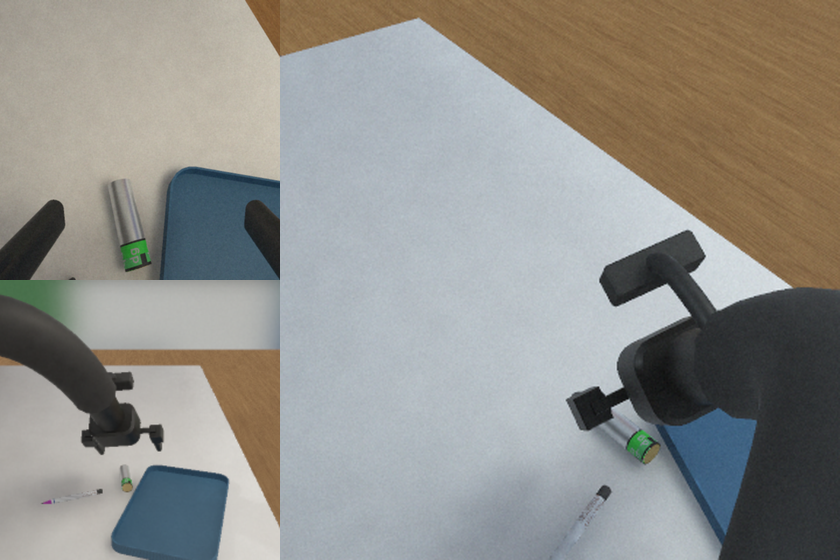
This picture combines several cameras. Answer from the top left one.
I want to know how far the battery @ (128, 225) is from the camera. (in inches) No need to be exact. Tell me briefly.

The z-distance from the camera to the battery @ (128, 225) is 7 in.

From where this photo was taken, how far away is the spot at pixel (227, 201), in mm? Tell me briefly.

The spot at pixel (227, 201) has a depth from the camera of 210 mm.

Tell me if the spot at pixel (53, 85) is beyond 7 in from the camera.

yes

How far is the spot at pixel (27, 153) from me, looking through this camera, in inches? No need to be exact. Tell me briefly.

Along the camera's viewing axis, the spot at pixel (27, 153) is 9 in out.

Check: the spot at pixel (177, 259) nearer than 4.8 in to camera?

no

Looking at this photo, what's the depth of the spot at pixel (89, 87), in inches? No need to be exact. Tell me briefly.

The spot at pixel (89, 87) sits 10 in from the camera.

